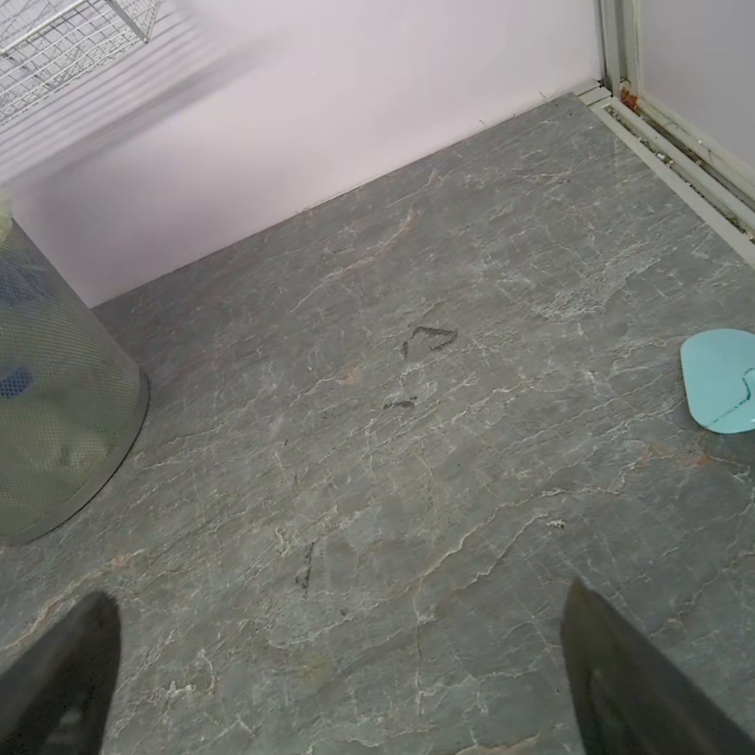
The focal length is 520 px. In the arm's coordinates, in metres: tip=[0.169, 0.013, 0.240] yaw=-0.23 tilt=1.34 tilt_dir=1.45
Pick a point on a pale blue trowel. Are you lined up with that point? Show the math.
Pale blue trowel: pixel (753, 386)
Spot straight below the gripper: below the image
Error right in the image ≈ 0.162 m
Error up in the image ≈ 0.155 m
Image right, in the arm's axes = (cos(yaw), sin(yaw)) = (cos(-0.23), sin(-0.23)) = (0.974, -0.228)
Image up, in the arm's axes = (-sin(yaw), cos(yaw)) = (0.228, 0.974)
Move = error right × image right + error up × image up = 0.162 × (0.974, -0.228) + 0.155 × (0.228, 0.974) = (0.193, 0.114) m
Target = tip + move = (0.169, 0.013) + (0.193, 0.114) = (0.362, 0.127) m
Length of the move = √(0.193² + 0.114²) = 0.224 m
Lined up (within 0.02 m)? 0.224 ≥ 0.02, so no
